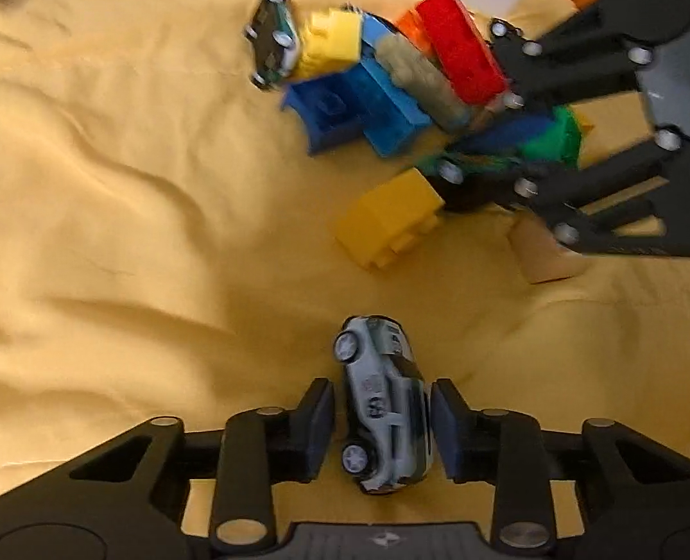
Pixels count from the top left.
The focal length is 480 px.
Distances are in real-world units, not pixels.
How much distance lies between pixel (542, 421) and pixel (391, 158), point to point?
13.6 cm
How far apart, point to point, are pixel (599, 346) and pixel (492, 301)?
6.2 cm
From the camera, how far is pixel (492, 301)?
19.7 cm
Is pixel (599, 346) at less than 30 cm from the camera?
yes
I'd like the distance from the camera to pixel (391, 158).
22.0 cm
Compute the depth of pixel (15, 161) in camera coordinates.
15.5 cm
